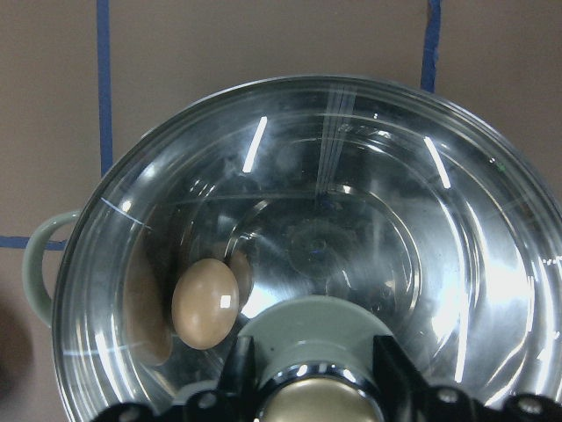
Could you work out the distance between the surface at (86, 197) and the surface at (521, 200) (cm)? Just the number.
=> 30.5
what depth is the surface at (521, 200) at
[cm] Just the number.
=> 18.2
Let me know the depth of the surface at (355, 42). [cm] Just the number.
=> 29.4
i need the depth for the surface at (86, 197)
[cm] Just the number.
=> 33.2
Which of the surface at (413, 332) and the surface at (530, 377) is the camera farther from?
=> surface at (413, 332)
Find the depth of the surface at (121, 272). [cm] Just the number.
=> 20.7
